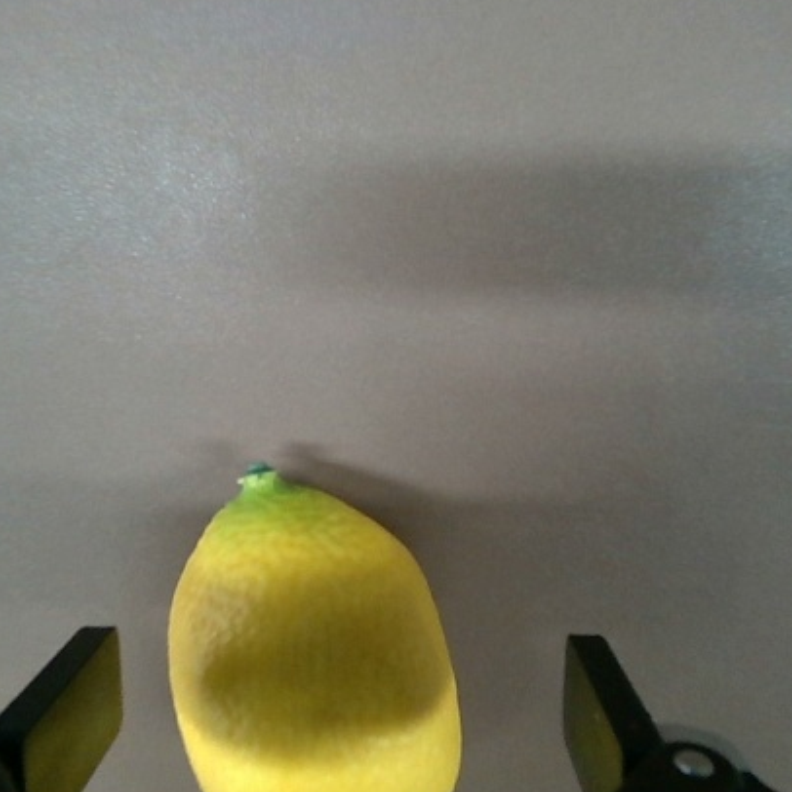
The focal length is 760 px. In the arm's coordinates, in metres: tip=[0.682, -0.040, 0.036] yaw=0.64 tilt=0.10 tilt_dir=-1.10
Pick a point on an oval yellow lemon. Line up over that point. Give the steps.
Oval yellow lemon: pixel (316, 679)
Going straight down, the gripper lands at: (343, 670)
Offset right in the image ≈ -0.003 m
Offset up in the image ≈ 0.007 m
Image right, in the arm's axes = (cos(yaw), sin(yaw)) = (cos(0.64), sin(0.64)) = (0.802, 0.597)
Image up, in the arm's axes = (-sin(yaw), cos(yaw)) = (-0.597, 0.802)
Move = offset right * image right + offset up * image up = -0.003 * (0.802, 0.597) + 0.007 * (-0.597, 0.802) = (-0.007, 0.004) m
Target = tip + move = (0.682, -0.040) + (-0.007, 0.004) = (0.675, -0.036) m
Distance to move = sqrt((-0.007)^2 + 0.004^2) = 0.008 m
Already lined up (within 0.02 m)? 0.008 < 0.02, so yes
